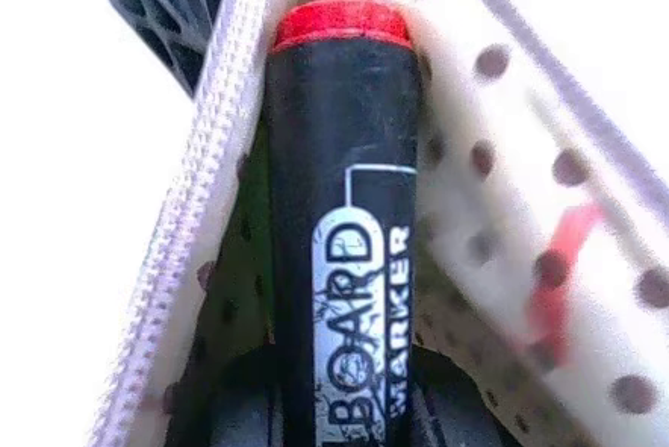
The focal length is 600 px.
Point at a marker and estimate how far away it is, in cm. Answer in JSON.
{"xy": [344, 70], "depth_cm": 6.7}
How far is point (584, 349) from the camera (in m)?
0.07
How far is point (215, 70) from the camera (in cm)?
7.4
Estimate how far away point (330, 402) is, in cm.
7.1
